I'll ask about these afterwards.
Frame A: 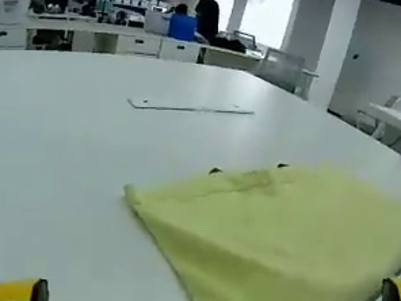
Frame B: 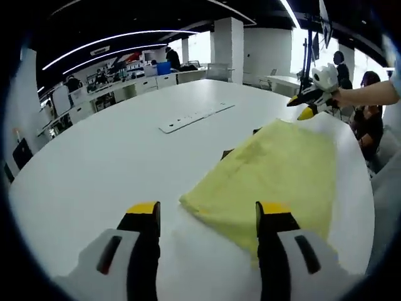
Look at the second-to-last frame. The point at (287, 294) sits 197 millimeters from the camera.
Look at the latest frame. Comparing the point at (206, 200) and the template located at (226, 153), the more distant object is the template located at (226, 153).
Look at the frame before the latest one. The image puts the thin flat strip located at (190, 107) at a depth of 580 millimeters.
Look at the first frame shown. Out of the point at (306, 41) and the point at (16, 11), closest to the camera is the point at (16, 11).
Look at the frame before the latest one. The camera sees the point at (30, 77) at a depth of 567 millimeters.
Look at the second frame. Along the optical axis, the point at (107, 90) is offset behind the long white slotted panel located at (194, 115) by 1243 millimeters.
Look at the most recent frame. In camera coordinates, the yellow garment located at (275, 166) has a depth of 218 millimeters.
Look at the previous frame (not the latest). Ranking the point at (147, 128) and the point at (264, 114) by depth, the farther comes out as the point at (264, 114).
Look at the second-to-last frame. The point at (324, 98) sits 4451 millimeters from the camera.
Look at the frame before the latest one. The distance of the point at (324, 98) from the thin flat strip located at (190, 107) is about 4478 millimeters.
